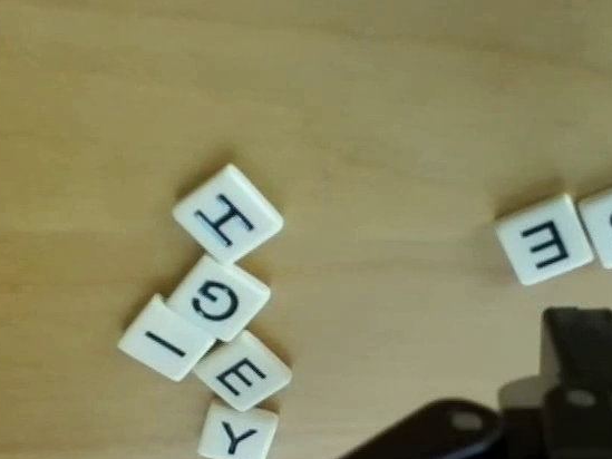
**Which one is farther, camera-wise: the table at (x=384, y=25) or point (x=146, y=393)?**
point (x=146, y=393)

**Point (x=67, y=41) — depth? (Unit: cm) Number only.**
18.2

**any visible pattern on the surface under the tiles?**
Yes, it has a faint wood grain running roughly across the image.

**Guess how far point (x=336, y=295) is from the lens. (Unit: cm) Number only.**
20.5

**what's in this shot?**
White letter tiles lie on a light wooden surface, with a loose cluster on the left, a couple at the right edge, and dark gripper parts at the bottom right.

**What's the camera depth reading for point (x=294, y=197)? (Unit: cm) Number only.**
19.3

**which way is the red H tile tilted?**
The H tile isn't red, it's white with a dark letter, and it sits at a diagonal.

